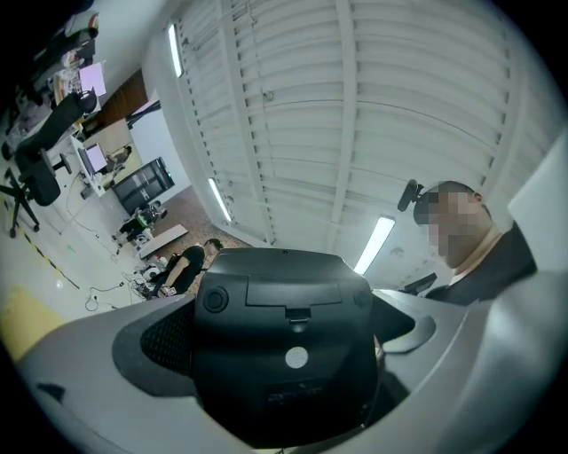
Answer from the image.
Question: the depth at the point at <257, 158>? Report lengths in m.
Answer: approximately 2.09 m

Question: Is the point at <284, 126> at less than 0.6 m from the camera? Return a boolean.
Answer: false

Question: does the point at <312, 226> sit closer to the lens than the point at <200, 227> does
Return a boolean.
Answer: true

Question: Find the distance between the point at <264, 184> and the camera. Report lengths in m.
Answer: approximately 2.43 m

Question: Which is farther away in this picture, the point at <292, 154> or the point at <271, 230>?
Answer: the point at <271, 230>

